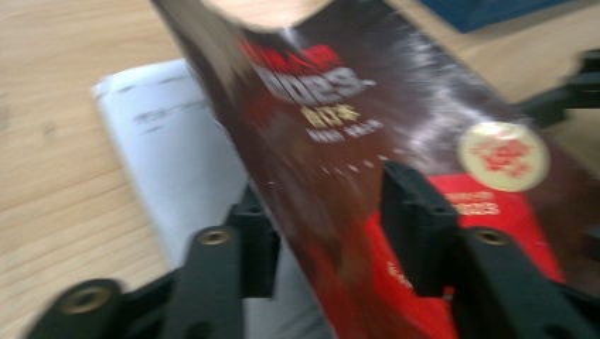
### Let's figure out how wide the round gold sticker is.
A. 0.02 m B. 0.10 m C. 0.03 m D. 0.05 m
D

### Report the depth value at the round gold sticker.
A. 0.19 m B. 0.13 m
A

